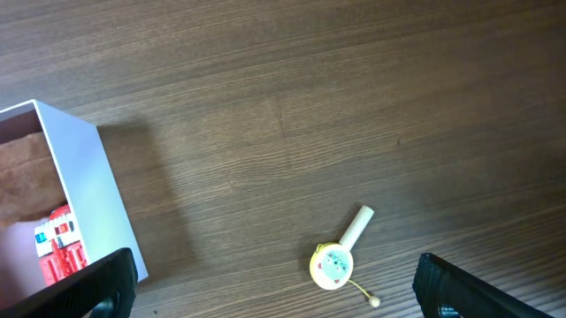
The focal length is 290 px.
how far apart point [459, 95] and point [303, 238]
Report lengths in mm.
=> 266 mm.
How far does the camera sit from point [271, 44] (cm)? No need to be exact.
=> 37 cm.
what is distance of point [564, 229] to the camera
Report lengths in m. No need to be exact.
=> 0.34 m.
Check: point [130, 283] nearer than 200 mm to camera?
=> Yes.
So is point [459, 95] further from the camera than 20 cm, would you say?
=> Yes.
